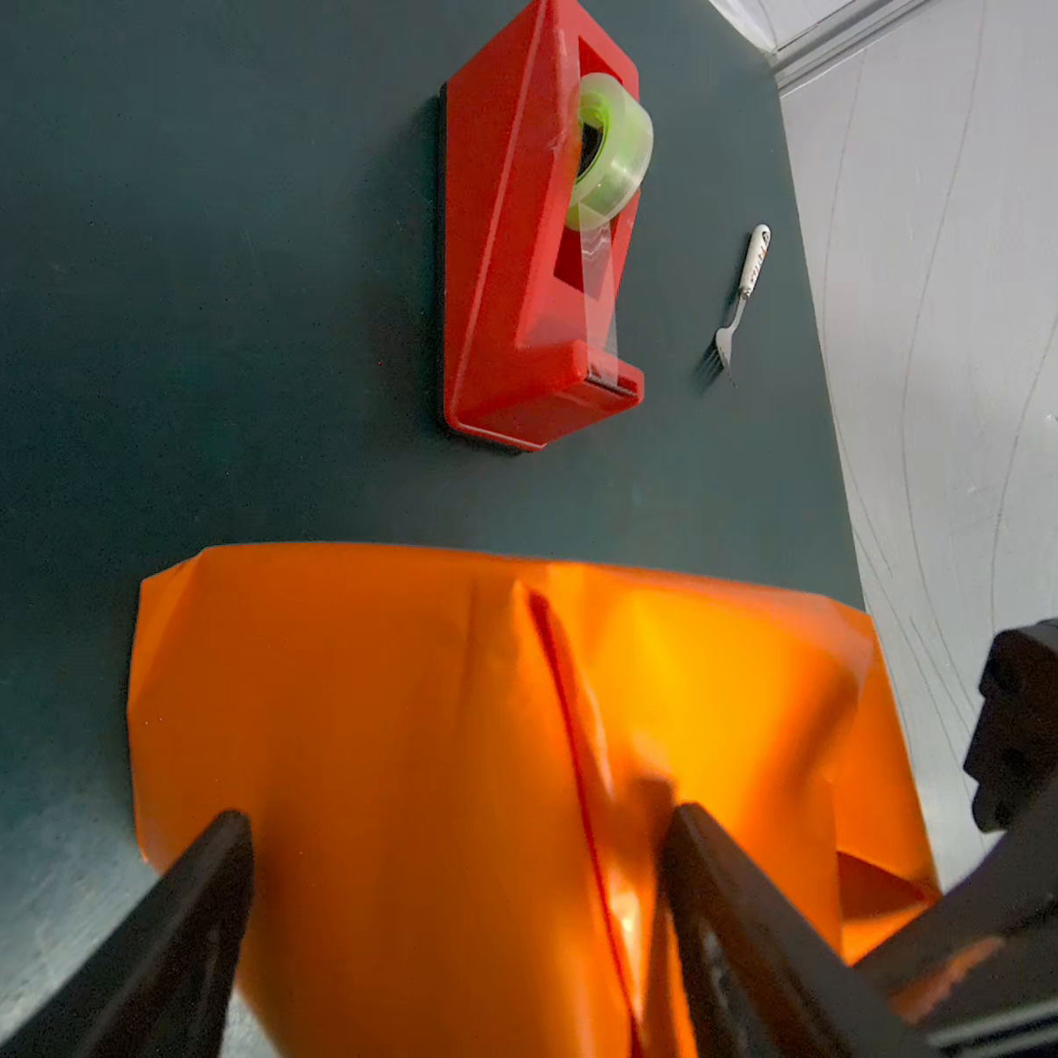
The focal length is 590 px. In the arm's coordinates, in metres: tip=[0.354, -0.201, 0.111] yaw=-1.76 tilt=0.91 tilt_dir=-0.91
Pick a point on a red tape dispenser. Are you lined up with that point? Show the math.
Red tape dispenser: at (532, 257)
Where the gripper would land if it went straight down: (448, 856)
Offset right in the image ≈ 0.089 m
Offset up in the image ≈ 0.159 m
Image right, in the arm's axes = (cos(yaw), sin(yaw)) = (cos(-1.76), sin(-1.76)) = (-0.188, -0.982)
Image up, in the arm's axes = (-sin(yaw), cos(yaw)) = (0.982, -0.188)
Move = offset right · image right + offset up · image up = 0.089 · (-0.188, -0.982) + 0.159 · (0.982, -0.188) = (0.139, -0.117) m
Goal = tip + move = (0.354, -0.201) + (0.139, -0.117) = (0.493, -0.318) m
Distance to move = √(0.139² + (-0.117)²) = 0.182 m
Lined up (within 0.02 m)? 0.182 ≥ 0.02, so no
